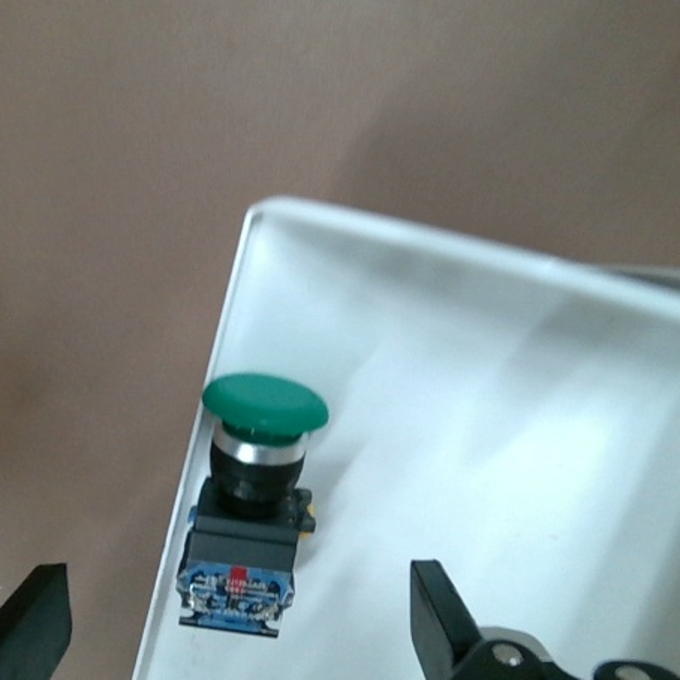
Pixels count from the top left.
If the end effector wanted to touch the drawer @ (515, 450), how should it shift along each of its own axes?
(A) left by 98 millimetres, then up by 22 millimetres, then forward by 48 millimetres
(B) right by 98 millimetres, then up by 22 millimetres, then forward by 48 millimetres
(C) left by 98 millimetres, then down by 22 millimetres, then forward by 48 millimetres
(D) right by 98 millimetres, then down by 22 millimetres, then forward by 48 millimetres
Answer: B
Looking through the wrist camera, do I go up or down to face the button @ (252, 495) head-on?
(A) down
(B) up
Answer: B
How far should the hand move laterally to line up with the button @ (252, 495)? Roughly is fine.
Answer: right by 3 millimetres
